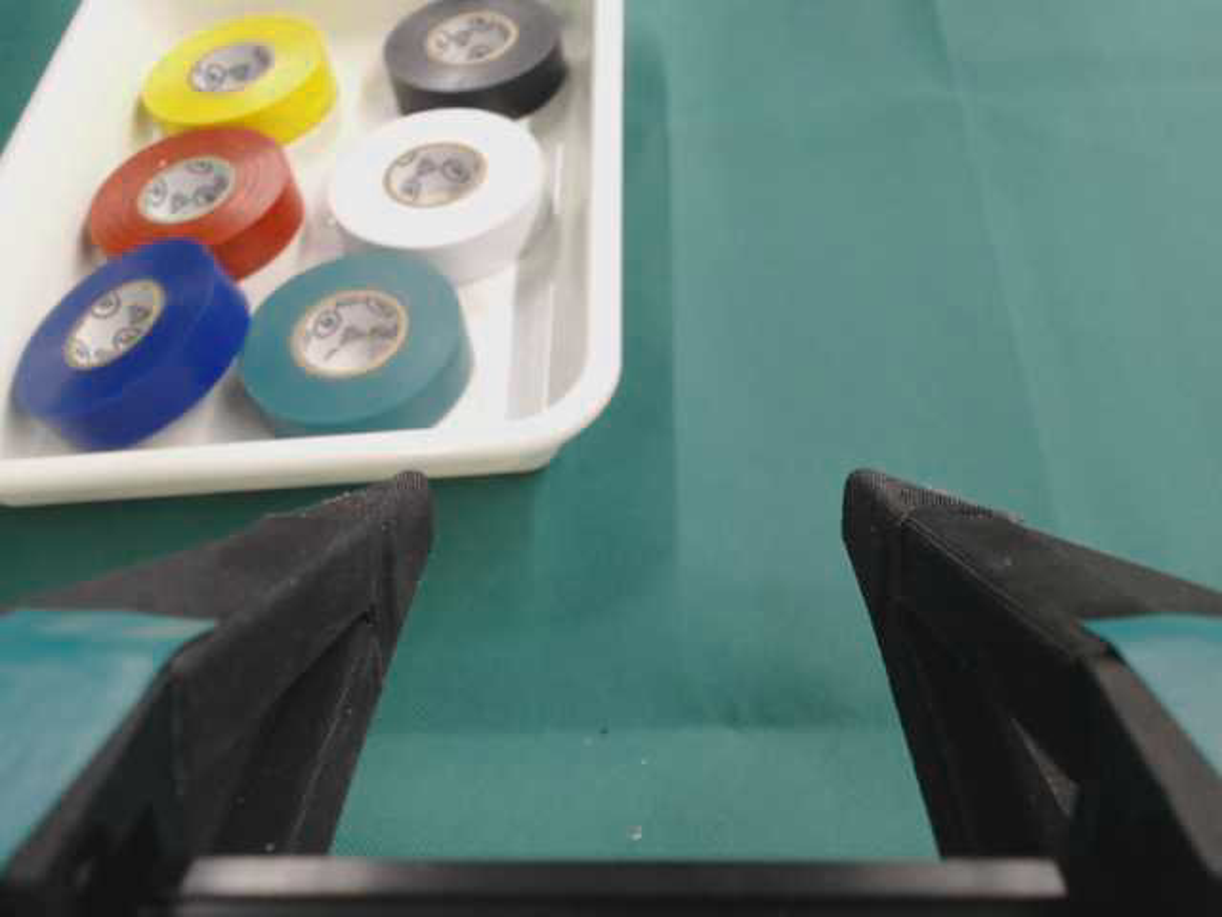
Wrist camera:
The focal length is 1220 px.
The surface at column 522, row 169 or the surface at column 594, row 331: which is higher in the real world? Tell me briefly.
It's the surface at column 594, row 331.
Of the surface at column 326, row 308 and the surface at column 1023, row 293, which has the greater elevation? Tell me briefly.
It's the surface at column 326, row 308.
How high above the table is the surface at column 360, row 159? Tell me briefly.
It's 2.2 centimetres up.
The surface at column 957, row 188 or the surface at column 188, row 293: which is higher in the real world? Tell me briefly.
The surface at column 188, row 293 is higher.
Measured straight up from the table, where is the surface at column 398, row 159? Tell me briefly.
Its height is 2.1 centimetres.
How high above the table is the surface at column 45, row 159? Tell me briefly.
It's 3.5 centimetres up.
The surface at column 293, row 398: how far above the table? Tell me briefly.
Its height is 2.0 centimetres.
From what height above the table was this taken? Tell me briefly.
It's 28.2 centimetres up.
